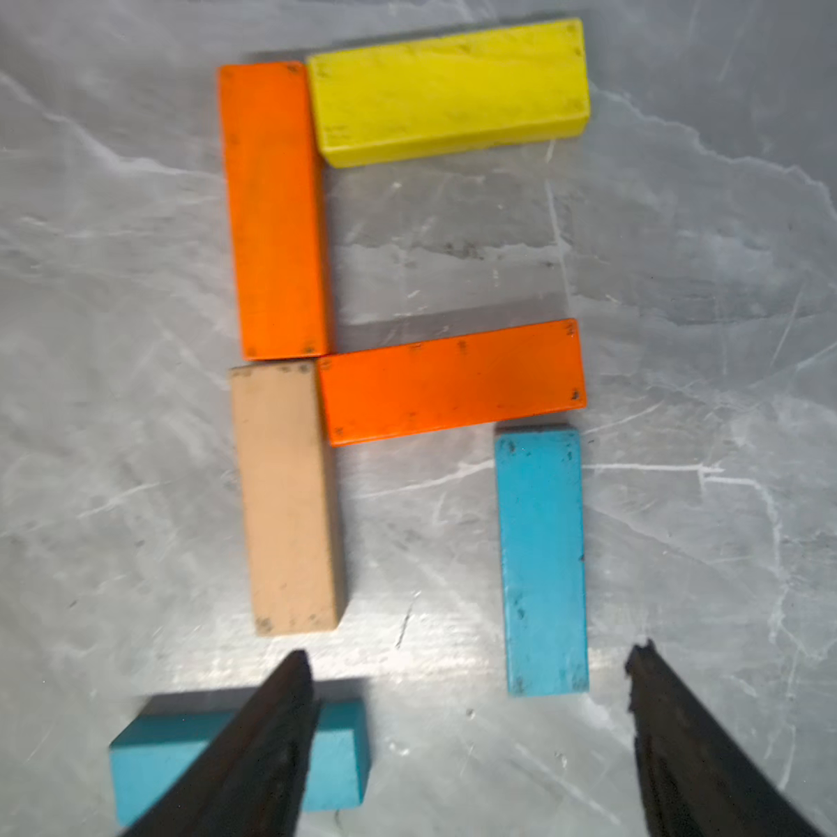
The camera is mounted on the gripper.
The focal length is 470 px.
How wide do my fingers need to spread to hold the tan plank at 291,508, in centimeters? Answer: 3.3cm.
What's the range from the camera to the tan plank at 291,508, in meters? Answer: 0.165m.
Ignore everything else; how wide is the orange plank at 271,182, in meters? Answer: 0.031m.
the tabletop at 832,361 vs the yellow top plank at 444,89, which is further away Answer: The tabletop.
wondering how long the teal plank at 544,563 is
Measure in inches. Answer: 3.6in.
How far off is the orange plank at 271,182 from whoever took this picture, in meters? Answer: 0.156m.
